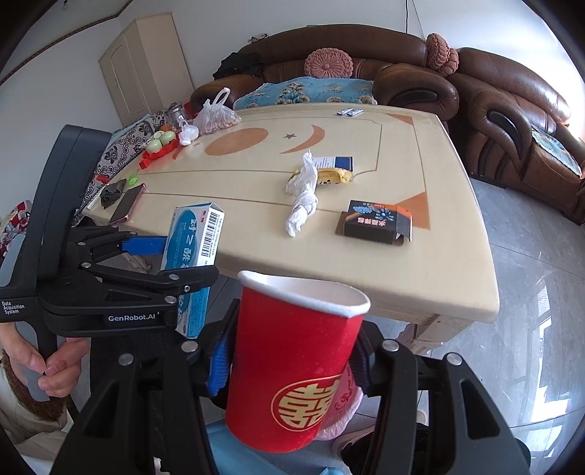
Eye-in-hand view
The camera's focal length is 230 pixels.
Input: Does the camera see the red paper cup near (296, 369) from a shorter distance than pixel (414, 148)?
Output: Yes.
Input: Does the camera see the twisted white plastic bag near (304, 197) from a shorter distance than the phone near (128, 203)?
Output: Yes.
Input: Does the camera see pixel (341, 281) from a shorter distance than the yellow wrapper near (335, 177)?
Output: Yes.
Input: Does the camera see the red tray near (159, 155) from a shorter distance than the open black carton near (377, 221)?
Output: No.
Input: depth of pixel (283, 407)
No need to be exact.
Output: Roughly 7cm from the viewpoint.
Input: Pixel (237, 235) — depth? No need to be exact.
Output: Pixel (237, 235) sits about 35cm away.
